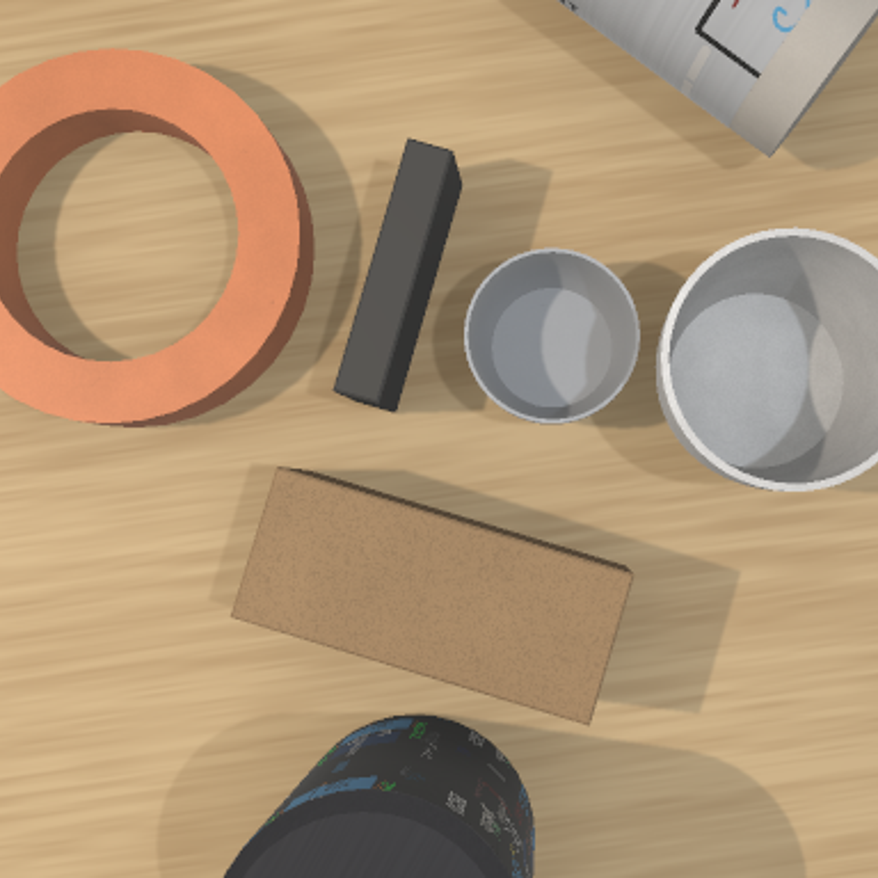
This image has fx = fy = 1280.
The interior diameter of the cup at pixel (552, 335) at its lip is 4.8 centimetres.
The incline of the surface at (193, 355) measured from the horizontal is 0°.
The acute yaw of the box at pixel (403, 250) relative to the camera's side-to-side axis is 74°.
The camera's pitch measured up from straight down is 6°.
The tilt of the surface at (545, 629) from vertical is 90°.
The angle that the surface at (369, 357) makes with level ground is 0°.
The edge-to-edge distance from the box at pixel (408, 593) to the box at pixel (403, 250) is 2.5 centimetres.
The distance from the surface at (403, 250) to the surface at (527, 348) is 5.5 centimetres.
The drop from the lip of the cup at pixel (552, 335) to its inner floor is 3.0 centimetres.
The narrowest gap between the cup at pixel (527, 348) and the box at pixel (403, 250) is 1.6 centimetres.
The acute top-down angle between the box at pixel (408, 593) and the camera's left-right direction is 17°.
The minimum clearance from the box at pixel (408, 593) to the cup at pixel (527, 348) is 3.3 centimetres.
